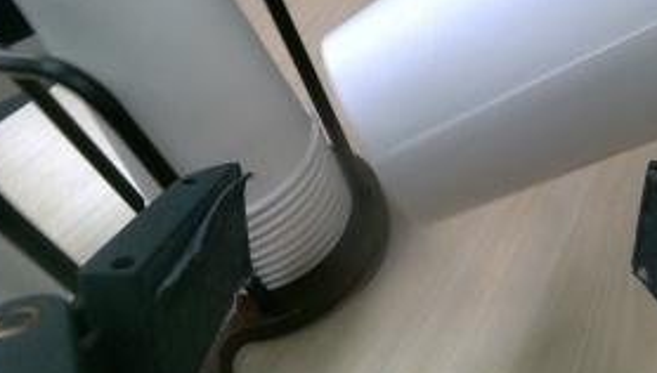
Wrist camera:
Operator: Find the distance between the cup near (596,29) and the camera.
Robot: 8.8 centimetres
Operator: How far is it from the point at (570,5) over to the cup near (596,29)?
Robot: 0.7 centimetres
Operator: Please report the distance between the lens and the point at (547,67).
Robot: 9.3 centimetres
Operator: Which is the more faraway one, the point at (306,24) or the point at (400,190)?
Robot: the point at (306,24)
